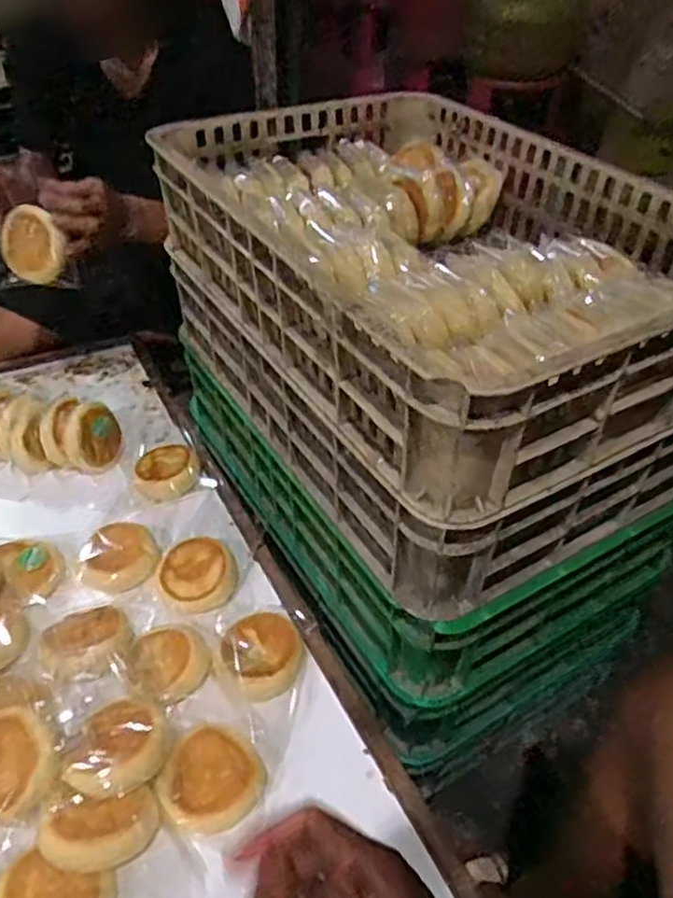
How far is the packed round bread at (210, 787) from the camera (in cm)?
65.6
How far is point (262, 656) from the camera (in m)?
0.751
